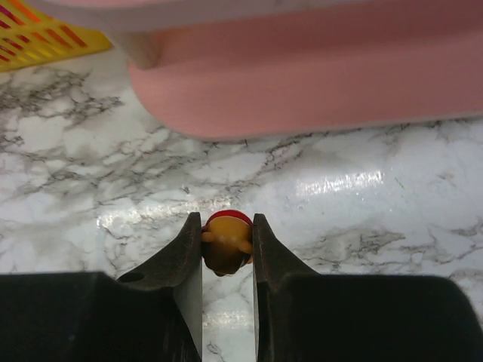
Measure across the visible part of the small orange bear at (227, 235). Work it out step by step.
True size ≈ 3.0 cm
Edge pixels: (227, 210), (227, 274)
Apparent size = 274 - 210 = 64 px
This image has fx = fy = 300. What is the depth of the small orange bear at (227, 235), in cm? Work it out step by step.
Depth = focal length · true size / apparent size = 300 · 3.0 / 64 = 14.1 cm
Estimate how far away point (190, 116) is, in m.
0.275
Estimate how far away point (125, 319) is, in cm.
4.9
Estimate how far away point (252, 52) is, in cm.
27.3
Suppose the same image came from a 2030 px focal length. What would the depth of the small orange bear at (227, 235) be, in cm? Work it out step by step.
Depth = focal length · true size / apparent size = 2030 · 3.0 / 64 = 95.2 cm
